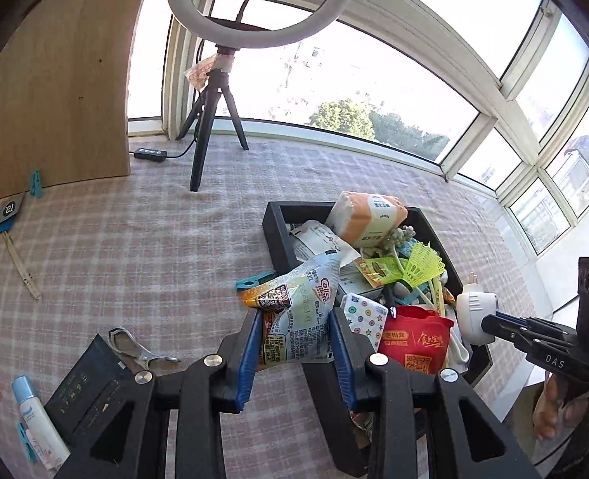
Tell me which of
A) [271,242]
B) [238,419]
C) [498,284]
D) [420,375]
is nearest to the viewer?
[420,375]

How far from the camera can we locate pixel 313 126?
0.553m

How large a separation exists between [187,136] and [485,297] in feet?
1.836

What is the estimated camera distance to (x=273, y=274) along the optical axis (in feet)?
0.983

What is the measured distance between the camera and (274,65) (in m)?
0.400

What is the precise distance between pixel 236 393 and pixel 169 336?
20.7cm

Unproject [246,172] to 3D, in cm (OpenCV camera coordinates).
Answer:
(-8.7, -12.1, 41.3)

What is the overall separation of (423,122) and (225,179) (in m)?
0.610

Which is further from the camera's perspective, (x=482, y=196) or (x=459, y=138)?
(x=482, y=196)

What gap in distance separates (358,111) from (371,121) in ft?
0.175

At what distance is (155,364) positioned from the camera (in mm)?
196

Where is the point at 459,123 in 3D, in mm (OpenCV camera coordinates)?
(557, -407, 603)

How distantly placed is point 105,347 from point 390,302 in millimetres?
343

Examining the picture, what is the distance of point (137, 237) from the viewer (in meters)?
0.274

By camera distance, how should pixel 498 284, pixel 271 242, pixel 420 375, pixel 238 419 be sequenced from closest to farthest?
pixel 420 375 → pixel 238 419 → pixel 271 242 → pixel 498 284

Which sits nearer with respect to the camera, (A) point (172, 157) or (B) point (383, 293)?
(B) point (383, 293)

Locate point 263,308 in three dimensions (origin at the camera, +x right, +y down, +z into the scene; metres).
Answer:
(-0.015, 0.033, 0.111)

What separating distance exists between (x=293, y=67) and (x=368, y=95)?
205mm

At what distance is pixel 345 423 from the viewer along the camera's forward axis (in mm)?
176

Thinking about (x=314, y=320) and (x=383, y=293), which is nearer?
(x=314, y=320)

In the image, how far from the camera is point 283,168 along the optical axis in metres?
0.451

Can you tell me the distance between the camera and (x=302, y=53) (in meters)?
0.388

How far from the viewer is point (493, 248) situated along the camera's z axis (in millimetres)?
618
